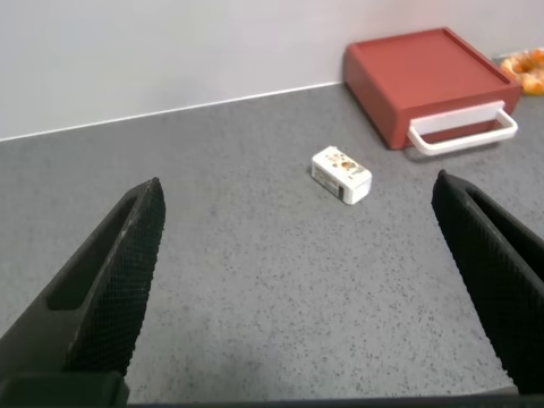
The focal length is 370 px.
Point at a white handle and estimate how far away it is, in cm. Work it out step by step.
Location: (479, 113)
Edges: (410, 140), (511, 118)
Span in pixels = √((511 − 410)² + (140 − 118)²) = 103 px
Physical span ≈ 15.6 cm
Distance from the camera = focal length × physical span ÷ span in pixels = 370 × 15.6 ÷ 103 = 56.0 cm
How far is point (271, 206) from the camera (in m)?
0.517
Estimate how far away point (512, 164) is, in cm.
53.3
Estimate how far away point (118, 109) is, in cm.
67.6
